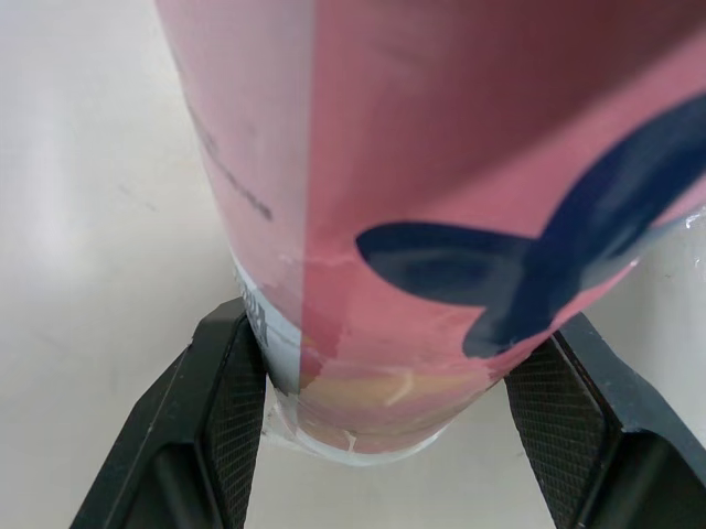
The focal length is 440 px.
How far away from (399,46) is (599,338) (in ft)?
0.19

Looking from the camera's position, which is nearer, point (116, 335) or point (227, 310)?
point (227, 310)

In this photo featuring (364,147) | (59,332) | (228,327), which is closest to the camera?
(364,147)

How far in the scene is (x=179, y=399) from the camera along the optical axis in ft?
0.21

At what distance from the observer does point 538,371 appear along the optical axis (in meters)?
0.07

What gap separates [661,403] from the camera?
0.197 ft

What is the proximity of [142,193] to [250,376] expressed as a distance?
0.07 metres

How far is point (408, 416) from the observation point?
76mm

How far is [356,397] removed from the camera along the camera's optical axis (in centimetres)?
6.9

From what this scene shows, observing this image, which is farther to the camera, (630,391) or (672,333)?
(672,333)

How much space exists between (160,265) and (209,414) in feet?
0.23

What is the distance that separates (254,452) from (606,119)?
0.244ft

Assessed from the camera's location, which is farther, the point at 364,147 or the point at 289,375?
the point at 289,375

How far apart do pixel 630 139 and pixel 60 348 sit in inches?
5.13

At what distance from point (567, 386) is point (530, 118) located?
43mm

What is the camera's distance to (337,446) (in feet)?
0.29

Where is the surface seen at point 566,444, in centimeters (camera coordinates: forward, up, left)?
(6.7, -2.8, -3.3)

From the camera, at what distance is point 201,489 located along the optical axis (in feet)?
0.20

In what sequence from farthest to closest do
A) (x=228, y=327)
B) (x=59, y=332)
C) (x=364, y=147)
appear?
(x=59, y=332) → (x=228, y=327) → (x=364, y=147)

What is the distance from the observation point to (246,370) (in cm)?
7.5

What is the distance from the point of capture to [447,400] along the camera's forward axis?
0.244 ft

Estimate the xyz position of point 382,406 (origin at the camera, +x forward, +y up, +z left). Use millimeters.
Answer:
(71, -23, -4)

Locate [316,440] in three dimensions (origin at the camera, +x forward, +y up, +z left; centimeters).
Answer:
(9.1, -3.7, 0.8)
